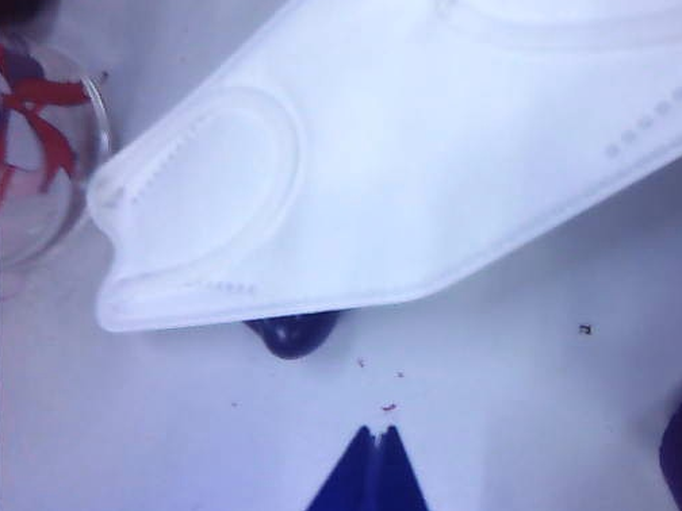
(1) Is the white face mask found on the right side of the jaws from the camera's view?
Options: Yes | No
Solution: Yes
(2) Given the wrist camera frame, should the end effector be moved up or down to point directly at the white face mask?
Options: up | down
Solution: up
